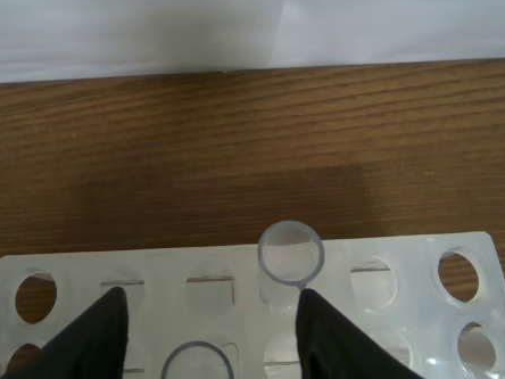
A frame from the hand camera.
[request] Report fingertip-to-test tube located at [291, 255] range. Tell me briefly.
[reply] roughly 0.046m
